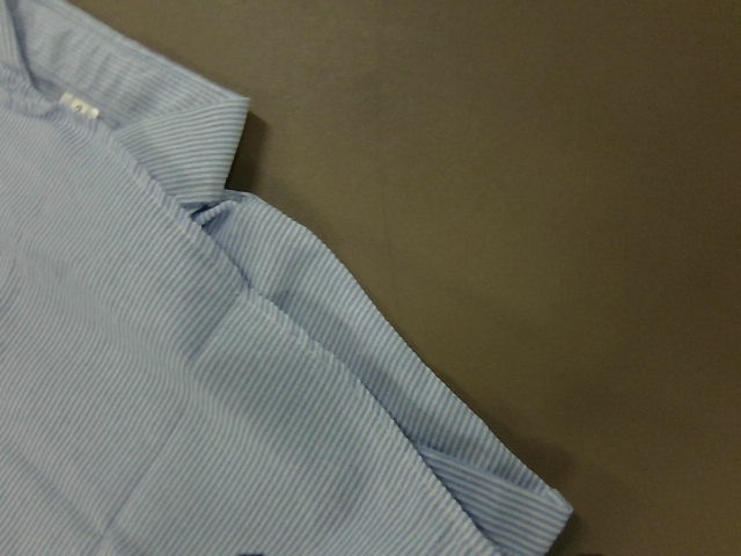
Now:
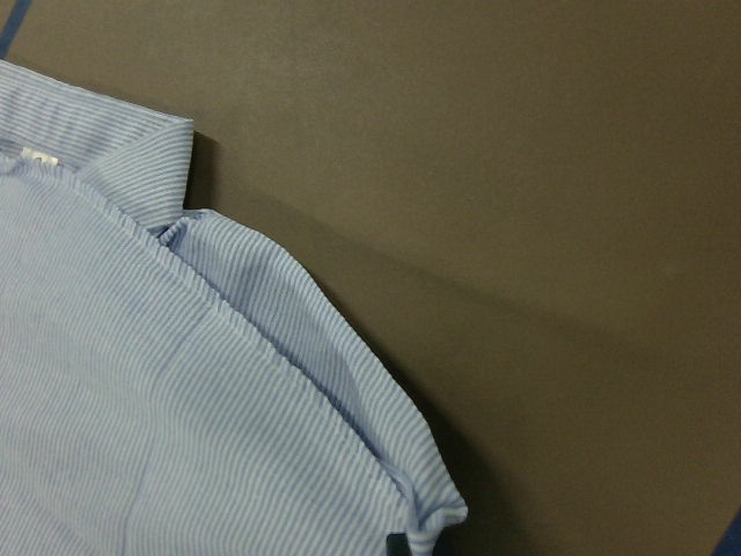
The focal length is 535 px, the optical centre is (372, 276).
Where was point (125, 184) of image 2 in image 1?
[169, 158]
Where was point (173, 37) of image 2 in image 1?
[235, 15]
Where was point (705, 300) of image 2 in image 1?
out of view
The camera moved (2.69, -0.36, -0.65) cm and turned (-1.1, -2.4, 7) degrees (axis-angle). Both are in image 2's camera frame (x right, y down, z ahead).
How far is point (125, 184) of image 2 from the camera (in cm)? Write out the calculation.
Same point in image 1: (169, 158)
Lens distortion: small
Corrected for the turn = (169, 158) rotated by (1.1, 2.4, -7) degrees = (180, 173)
Shift in x = 180 - 125 = 55 px
Pixels from centre = 180 - 372 = -192 px
Depth = (focal length * move right - pixels from centre * move ahead) / shift = (535 * 2.69 - (-192) * (-0.65)) / 55 = (1439.15 - 124.8) / 55 = 1314.35 / 55 = 23.9 cm
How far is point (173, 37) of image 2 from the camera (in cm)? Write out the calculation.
Same point in image 1: (235, 15)
Lens distortion: small
Corrected for the turn = (235, 15) rotated by (1.1, 2.4, -7) degrees = (226, 22)
Shift in x = 226 - 173 = 53 px
Pixels from centre = 226 - 372 = -146 px
Depth = (focal length * move right - pixels from centre * move ahead) / shift = (535 * 2.69 - (-146) * (-0.65)) / 53 = (1439.15 - 94.9) / 53 = 1344.25 / 53 = 25.4 cm
